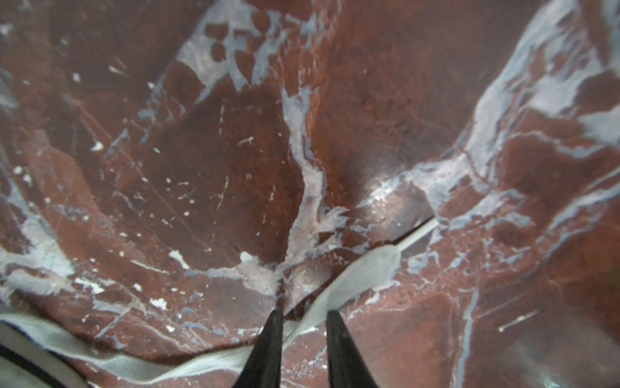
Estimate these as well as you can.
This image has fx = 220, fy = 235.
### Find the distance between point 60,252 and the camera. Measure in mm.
96 mm

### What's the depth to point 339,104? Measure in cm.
7.1 cm

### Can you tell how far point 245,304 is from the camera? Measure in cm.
10.2 cm

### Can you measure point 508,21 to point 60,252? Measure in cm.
18.2 cm

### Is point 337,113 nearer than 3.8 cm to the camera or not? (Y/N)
N

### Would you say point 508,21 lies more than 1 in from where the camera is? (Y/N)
Y

